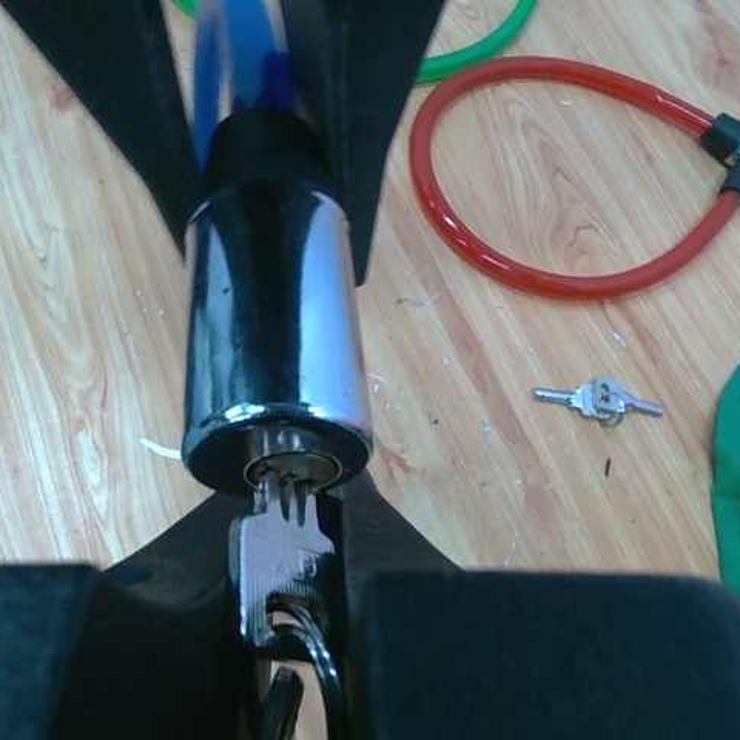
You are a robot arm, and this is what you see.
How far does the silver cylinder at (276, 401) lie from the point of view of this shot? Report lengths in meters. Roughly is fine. 0.08 m
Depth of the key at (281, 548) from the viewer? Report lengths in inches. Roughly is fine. 3 in
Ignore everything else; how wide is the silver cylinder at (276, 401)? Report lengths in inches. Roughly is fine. 1 in
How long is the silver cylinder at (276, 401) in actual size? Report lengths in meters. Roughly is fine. 0.04 m
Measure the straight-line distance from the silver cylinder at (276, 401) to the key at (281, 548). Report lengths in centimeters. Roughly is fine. 2 cm
